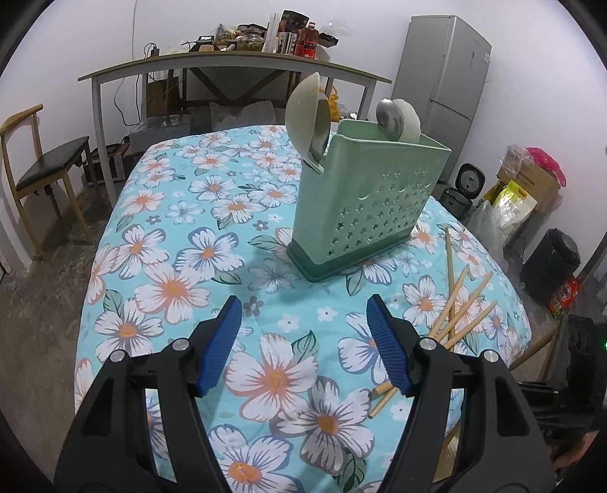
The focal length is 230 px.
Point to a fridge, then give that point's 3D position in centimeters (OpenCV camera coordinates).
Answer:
(448, 76), at (116.2, -133.9, 126.0)

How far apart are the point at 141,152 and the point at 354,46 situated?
1.962m

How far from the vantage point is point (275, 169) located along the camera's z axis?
38.5 centimetres

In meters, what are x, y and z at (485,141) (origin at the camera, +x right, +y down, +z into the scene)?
(1.719, -0.953, 1.563)

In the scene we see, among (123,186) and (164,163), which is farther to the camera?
(123,186)

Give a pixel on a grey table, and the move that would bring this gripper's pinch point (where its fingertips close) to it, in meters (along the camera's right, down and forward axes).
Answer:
(227, 61), offset (-0.263, -0.641, 0.449)

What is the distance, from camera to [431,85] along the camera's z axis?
1.401m

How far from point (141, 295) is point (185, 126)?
0.932 metres

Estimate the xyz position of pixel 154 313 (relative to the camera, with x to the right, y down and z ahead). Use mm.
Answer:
(-126, 61, 159)

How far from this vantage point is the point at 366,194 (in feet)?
0.614

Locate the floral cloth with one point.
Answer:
(171, 266)

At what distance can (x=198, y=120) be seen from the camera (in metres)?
1.091

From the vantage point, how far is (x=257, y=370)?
0.489 ft

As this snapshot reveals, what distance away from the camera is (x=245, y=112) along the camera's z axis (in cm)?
114.2

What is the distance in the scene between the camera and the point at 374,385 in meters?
0.151

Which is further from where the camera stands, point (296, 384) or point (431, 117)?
point (431, 117)

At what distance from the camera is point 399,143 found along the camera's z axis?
16.5cm

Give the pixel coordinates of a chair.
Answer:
(42, 171)

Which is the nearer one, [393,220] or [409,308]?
[409,308]

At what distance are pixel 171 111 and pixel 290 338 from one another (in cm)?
168.1

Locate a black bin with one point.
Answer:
(554, 262)

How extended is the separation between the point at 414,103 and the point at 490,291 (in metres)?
2.024
